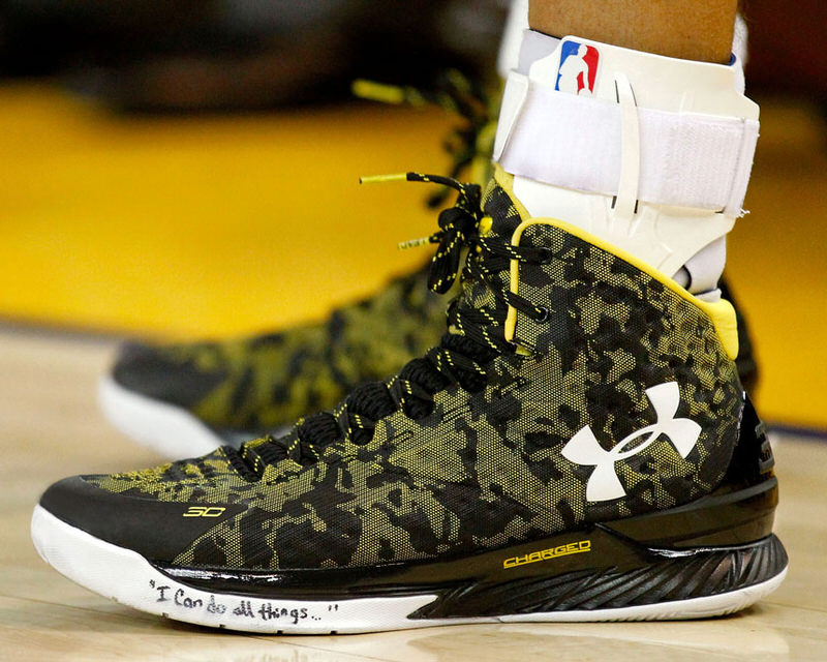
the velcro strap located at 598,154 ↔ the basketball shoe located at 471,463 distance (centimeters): 13.9
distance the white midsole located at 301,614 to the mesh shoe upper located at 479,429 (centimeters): 10.6
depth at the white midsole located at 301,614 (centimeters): 70.4
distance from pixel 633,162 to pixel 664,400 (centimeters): 10.1
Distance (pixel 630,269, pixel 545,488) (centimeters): 9.8
